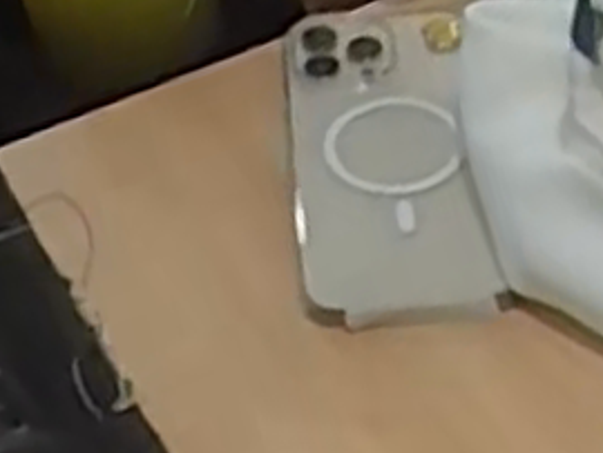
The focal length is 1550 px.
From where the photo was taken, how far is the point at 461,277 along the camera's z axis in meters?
0.536

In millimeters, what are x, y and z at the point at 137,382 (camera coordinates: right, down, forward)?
(-55, 52, 525)

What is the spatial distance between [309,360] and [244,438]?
37 mm

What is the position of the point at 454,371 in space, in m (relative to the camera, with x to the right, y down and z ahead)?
(0.051, 0.049, 0.518)

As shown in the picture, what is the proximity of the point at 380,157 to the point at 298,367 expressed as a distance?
0.319ft

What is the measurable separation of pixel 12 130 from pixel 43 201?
0.041 metres

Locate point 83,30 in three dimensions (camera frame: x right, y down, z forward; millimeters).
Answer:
(-97, -88, 694)

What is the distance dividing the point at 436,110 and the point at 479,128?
39 mm

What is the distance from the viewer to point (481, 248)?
546 mm

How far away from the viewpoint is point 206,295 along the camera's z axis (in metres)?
0.539

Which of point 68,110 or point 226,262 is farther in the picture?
point 68,110

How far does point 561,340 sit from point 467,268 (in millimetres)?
42

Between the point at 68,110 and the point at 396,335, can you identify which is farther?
the point at 68,110

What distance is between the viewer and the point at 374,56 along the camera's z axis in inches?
24.34

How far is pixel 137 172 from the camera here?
0.592 m

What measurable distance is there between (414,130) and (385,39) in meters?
0.053

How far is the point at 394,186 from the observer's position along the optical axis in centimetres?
56.8

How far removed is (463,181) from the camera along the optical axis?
0.566 meters

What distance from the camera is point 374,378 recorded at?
51.9 centimetres

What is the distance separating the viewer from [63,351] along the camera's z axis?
20.68 inches
